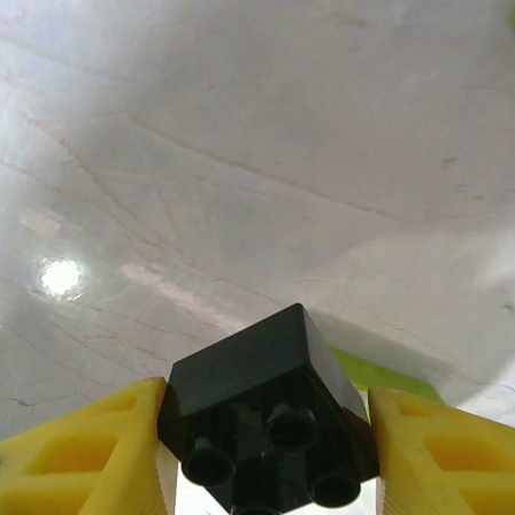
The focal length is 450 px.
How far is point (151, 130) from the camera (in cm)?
12.8
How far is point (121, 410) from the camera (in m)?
0.079
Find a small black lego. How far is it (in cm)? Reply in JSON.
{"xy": [263, 406], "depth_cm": 7.5}
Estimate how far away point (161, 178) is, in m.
0.133
